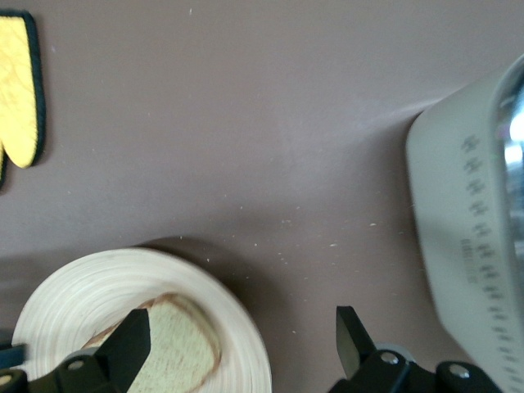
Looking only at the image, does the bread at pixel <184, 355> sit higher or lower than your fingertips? lower
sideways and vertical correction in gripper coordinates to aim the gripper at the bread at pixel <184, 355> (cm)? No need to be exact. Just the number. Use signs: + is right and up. -7, -13
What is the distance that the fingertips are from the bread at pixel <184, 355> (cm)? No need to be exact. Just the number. 21
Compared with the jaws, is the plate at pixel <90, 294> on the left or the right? left
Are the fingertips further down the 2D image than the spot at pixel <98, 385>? no
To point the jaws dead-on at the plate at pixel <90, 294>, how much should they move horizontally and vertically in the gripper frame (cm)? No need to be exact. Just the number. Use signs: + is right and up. -19, -7
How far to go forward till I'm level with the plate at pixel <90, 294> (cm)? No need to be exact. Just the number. 19
